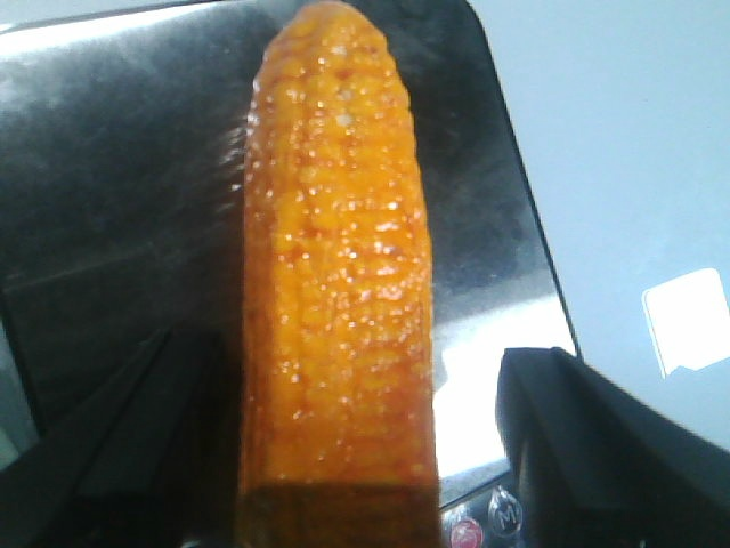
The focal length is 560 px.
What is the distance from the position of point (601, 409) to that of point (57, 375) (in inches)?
4.22

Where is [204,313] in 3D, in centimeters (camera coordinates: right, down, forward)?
(-3.8, 1.5, 13.0)

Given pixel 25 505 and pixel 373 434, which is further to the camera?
pixel 373 434

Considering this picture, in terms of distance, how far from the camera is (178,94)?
5.20 inches

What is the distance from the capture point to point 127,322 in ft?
0.410

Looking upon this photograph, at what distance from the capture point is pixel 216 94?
0.135 m

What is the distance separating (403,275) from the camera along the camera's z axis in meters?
0.105

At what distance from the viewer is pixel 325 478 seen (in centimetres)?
9.6

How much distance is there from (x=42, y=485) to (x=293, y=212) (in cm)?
5.5

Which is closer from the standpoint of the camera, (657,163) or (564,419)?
(564,419)

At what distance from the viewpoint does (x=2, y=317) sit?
0.386 ft

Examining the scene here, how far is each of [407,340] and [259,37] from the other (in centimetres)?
8.5

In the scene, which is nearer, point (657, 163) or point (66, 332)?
point (66, 332)

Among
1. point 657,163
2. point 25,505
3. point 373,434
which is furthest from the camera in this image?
point 657,163

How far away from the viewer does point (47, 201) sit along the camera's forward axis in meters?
0.122

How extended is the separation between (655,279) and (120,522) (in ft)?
0.689

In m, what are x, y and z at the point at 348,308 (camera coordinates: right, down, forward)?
(-0.003, 0.011, 0.101)

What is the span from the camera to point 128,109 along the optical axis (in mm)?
128

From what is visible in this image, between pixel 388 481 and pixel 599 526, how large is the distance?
38 millimetres

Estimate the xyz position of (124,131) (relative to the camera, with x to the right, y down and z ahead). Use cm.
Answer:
(-5.5, -2.6, 12.8)

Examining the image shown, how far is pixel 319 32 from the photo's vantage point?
11.1cm

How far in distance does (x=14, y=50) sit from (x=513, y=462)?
0.131 meters

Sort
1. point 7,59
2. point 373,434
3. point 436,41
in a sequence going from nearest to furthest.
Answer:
point 373,434 → point 7,59 → point 436,41
